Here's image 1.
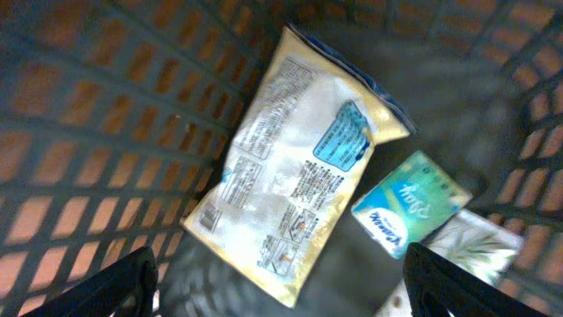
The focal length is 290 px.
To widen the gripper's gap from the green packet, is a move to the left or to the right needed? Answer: left
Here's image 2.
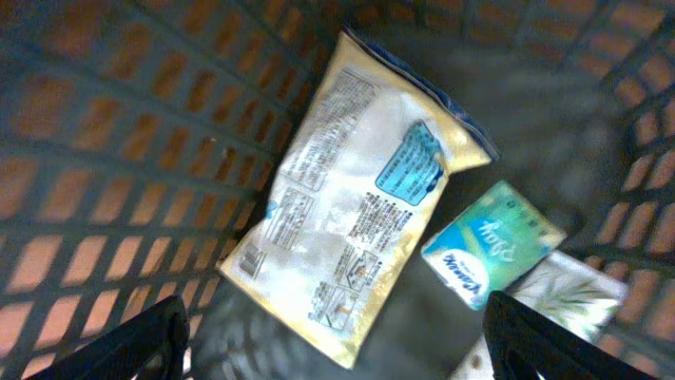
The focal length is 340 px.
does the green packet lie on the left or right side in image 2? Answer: right
